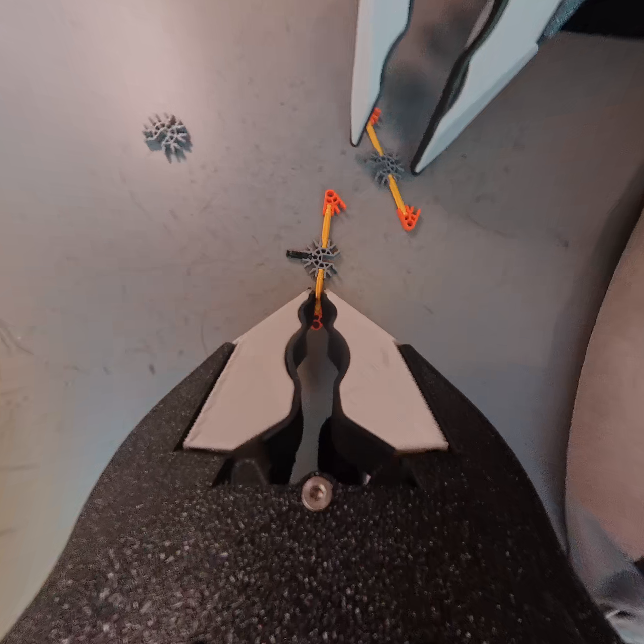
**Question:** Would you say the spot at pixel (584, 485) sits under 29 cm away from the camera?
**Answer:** Yes.

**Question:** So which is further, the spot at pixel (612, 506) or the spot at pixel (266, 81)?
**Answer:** spot at pixel (266, 81)

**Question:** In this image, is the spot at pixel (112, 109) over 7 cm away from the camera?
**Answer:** Yes.

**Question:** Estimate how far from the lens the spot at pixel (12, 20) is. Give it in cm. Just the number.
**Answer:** 14.3

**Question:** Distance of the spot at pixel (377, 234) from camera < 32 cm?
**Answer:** Yes.

